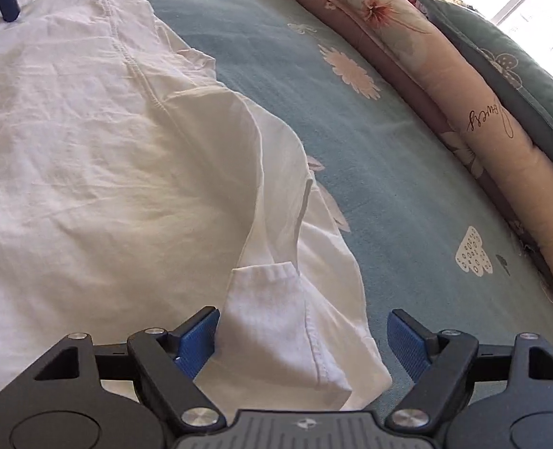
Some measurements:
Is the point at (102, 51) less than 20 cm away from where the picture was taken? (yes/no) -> No.
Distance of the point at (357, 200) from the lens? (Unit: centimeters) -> Approximately 34.0 cm.
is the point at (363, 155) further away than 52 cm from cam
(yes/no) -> No.
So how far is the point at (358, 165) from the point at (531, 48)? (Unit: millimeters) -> Somewhere around 2271 mm.
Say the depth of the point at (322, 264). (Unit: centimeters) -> Maybe 24.7 cm.
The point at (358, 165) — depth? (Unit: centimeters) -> 38.7 cm.
